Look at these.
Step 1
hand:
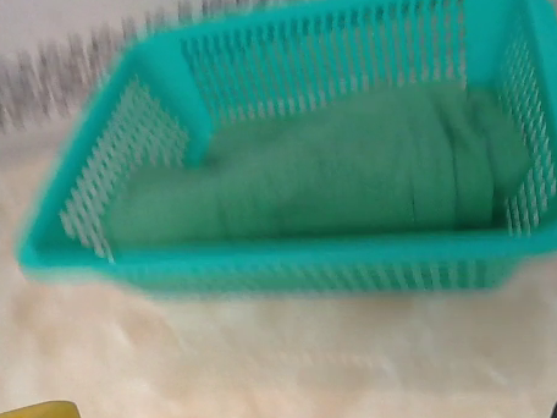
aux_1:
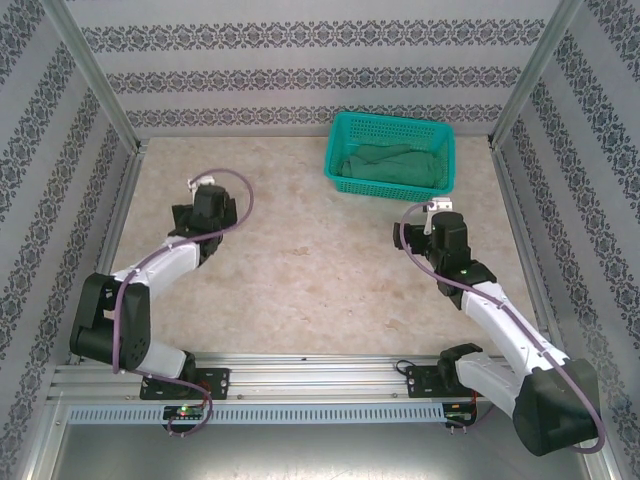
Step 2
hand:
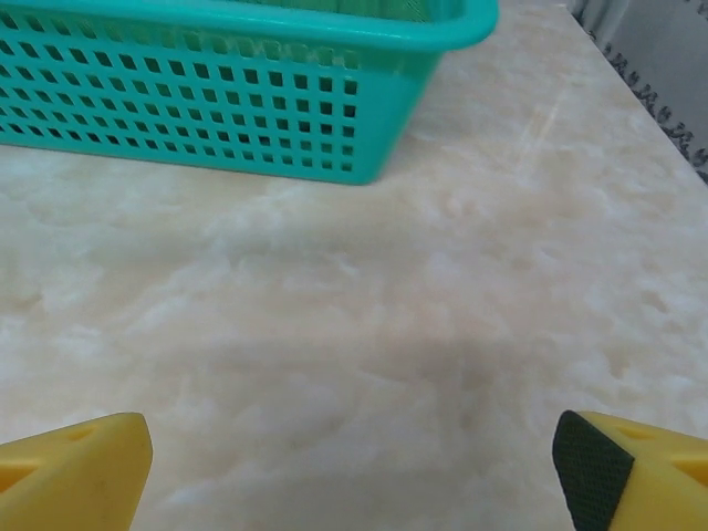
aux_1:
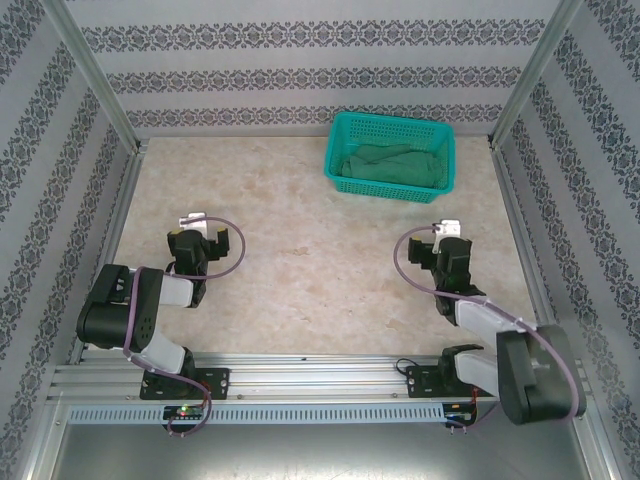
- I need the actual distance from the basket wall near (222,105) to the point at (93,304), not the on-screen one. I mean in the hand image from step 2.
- 10.9cm
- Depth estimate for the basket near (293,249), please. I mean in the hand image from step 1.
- 26.1cm
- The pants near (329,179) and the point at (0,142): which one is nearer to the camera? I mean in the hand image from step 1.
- the pants near (329,179)
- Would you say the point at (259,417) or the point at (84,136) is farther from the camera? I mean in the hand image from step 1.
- the point at (84,136)
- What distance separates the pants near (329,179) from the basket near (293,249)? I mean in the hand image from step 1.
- 5.6cm
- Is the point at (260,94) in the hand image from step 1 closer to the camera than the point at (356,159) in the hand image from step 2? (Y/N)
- N
